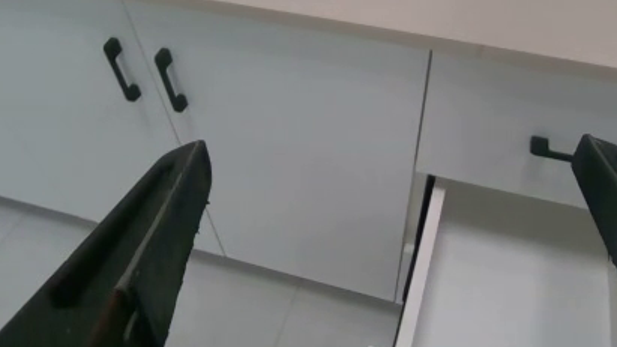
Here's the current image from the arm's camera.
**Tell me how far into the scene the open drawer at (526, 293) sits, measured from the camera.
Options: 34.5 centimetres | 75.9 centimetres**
75.9 centimetres

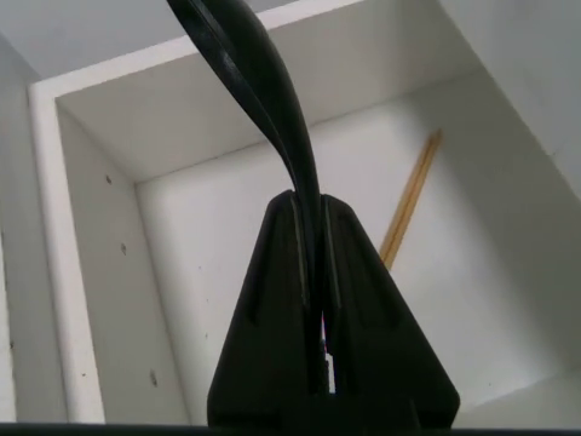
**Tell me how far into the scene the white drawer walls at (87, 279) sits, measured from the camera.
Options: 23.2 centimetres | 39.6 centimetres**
23.2 centimetres

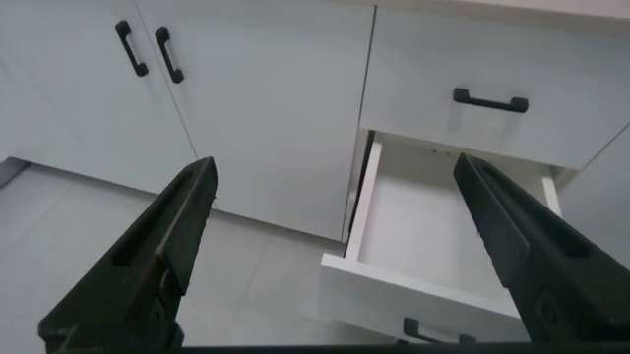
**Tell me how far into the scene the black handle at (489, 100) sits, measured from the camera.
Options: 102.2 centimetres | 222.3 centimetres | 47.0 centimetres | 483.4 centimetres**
47.0 centimetres

